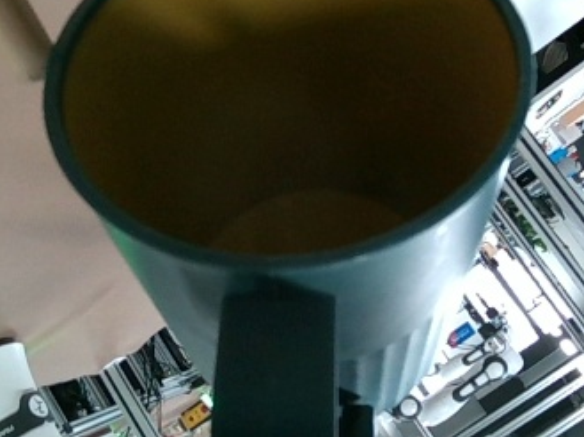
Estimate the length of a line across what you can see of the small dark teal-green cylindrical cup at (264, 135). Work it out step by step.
Real span ~ 7.8 cm
Opposite edges: (52, 60), (489, 215)
Span in pixels = sqrt((489 - 52)**2 + (215 - 60)**2) = 464 px
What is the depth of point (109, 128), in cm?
13.4
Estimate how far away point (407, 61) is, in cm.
15.1
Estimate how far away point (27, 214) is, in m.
0.755
